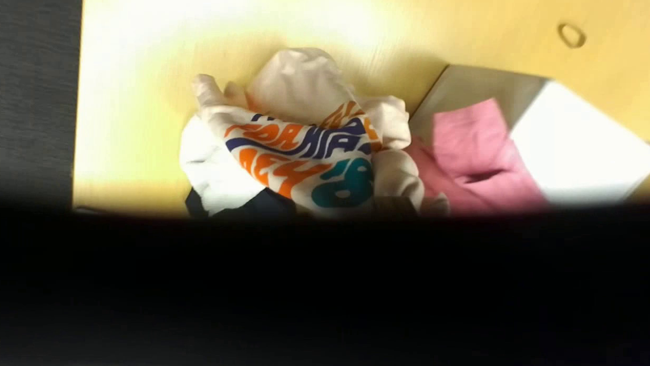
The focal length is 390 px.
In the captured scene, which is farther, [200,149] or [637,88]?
[637,88]

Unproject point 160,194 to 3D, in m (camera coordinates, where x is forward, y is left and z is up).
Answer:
(0.667, 0.283, -0.019)

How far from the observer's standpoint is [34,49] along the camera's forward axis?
125.7 cm

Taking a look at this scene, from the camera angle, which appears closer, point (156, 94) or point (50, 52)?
point (156, 94)

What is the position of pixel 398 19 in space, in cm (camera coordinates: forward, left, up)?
(61.1, -11.7, 26.0)

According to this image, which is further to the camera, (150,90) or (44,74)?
(44,74)

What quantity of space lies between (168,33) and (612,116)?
0.787 metres

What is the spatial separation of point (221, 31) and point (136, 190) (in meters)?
0.300

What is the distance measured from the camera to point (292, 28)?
598mm

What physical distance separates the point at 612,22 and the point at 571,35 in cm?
7.3

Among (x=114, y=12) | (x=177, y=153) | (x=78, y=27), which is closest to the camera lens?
(x=114, y=12)

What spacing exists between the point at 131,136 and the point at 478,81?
21.34 inches

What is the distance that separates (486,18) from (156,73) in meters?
0.532

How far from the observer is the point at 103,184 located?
64.8 cm

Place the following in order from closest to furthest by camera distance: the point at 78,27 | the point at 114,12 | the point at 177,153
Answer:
the point at 114,12 → the point at 177,153 → the point at 78,27

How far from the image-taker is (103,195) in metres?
0.655

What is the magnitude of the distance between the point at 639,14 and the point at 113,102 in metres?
0.878

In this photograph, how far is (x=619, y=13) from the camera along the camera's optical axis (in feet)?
2.118

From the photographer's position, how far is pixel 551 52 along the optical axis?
658mm

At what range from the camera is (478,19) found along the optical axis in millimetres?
625

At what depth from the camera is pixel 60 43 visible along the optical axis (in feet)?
4.132

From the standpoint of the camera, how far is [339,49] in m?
0.618

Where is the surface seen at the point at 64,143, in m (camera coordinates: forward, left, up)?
(1.371, 0.915, 0.138)
